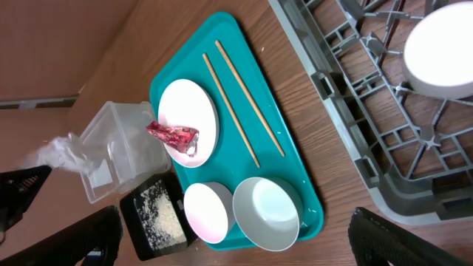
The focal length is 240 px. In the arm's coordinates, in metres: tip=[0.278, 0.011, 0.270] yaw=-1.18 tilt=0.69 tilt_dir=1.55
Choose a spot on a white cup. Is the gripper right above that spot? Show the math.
White cup: pixel (443, 48)
Spot straight below the gripper: (345, 143)
Offset right in the image ~ 0.064 m
Offset up in the image ~ 0.081 m
Image right, in the arm's axes = (cos(yaw), sin(yaw)) = (cos(-1.18), sin(-1.18)) = (0.381, -0.925)
Image up, in the arm's axes = (-sin(yaw), cos(yaw)) = (0.925, 0.381)
Move = offset right * image right + offset up * image up = 0.064 * (0.381, -0.925) + 0.081 * (0.925, 0.381) = (0.099, -0.028) m
Goal = tip + move = (0.278, 0.011) + (0.099, -0.028) = (0.377, -0.017) m
Length of the move = sqrt(0.099**2 + (-0.028)**2) = 0.103 m
Lined up (within 0.02 m)? 0.103 >= 0.02, so no
